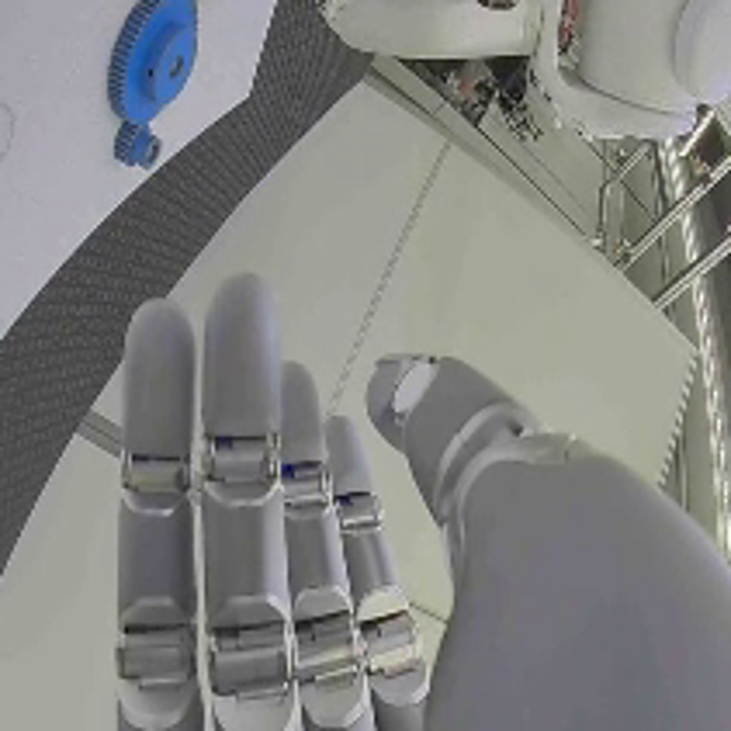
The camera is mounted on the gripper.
Prompt: From where this photo was taken, how far away is point x=206, y=147? Tell me briefly.
Response: I'd say 0.380 metres.

Prompt: So how far away from us is point x=462, y=292 in this picture? Tell me briefly.
Response: Looks like 1.221 metres.

Prompt: Judging from the image, how far is point x=462, y=292 from point x=164, y=240? Tell me briefly.
Response: They're about 0.932 metres apart.

Prompt: Taking depth into account, what's the distance between point x=98, y=147 and point x=368, y=219? Tell me briefly.
Response: Around 0.975 metres, point to point.

Prompt: What's the distance to point x=223, y=95 from the camera position? Tell me briefly.
Response: 0.354 metres.

Prompt: How far away does point x=368, y=327 sit from the point where this was shot? Tell me briefly.
Response: That's 1.180 metres.

Prompt: Give me the range from the camera to point x=98, y=147. Tell me briefly.
Response: 0.243 metres from the camera.

Prompt: Would you say point x=164, y=240 or point x=368, y=219 is farther from the camera? Tell me briefly.
Response: Point x=368, y=219 is farther.

